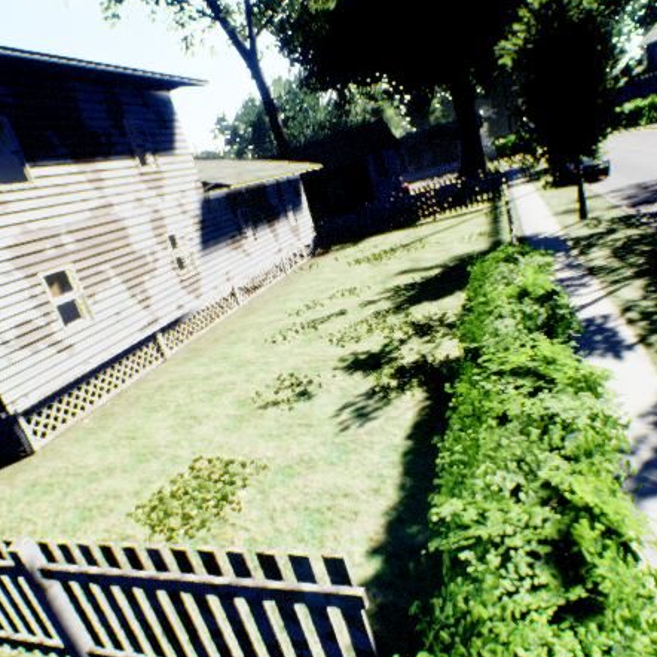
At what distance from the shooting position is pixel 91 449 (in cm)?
958

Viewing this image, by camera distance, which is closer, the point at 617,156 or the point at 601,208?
the point at 601,208

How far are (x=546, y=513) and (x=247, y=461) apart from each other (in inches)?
216

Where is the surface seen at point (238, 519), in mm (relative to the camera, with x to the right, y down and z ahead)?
(-1194, 2521, 6135)

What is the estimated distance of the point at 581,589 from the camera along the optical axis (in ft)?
7.29

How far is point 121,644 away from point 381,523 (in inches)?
112

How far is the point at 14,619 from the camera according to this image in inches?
181

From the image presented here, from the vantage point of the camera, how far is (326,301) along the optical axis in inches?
640

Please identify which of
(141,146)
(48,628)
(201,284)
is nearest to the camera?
(48,628)

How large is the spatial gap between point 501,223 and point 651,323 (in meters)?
13.5

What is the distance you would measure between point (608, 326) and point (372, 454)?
4902 millimetres

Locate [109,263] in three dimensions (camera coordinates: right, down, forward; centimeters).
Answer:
(-608, -178, 1297)

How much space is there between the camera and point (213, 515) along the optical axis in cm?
636

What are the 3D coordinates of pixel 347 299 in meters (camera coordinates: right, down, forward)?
(0.58, -0.93, 15.67)

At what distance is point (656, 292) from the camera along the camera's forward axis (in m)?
9.31

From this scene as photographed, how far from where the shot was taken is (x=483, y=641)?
7.00 feet

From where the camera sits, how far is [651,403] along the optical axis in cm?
608

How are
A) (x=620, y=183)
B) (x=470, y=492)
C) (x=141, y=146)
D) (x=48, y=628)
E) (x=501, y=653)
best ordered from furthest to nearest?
1. (x=620, y=183)
2. (x=141, y=146)
3. (x=48, y=628)
4. (x=470, y=492)
5. (x=501, y=653)

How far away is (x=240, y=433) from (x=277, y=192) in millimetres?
17531

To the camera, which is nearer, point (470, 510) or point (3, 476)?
point (470, 510)

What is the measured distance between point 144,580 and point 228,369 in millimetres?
8735

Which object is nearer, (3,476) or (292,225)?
(3,476)

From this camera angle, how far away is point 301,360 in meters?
11.3
